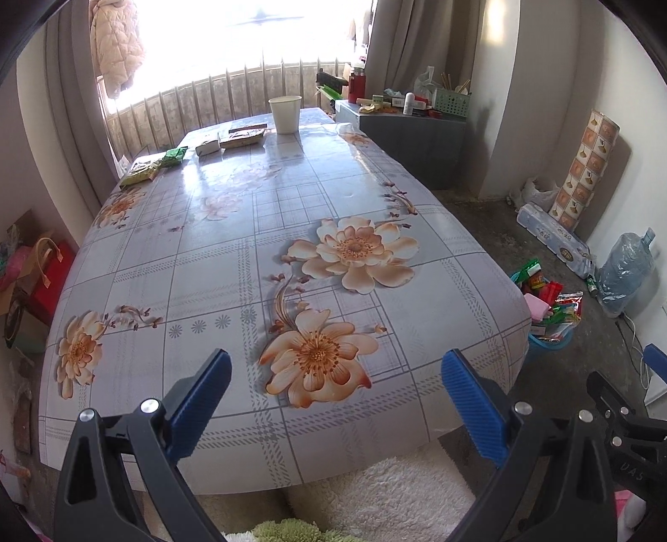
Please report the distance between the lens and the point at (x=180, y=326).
209 millimetres or so.
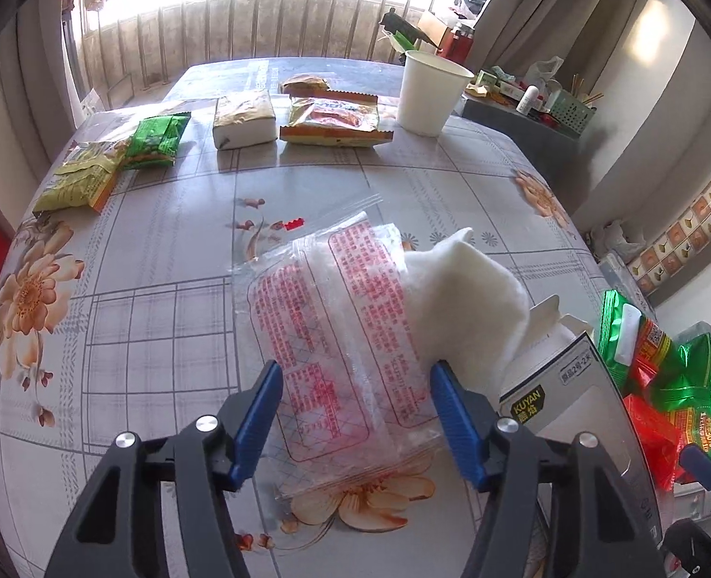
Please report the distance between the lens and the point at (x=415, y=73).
225 millimetres or so.
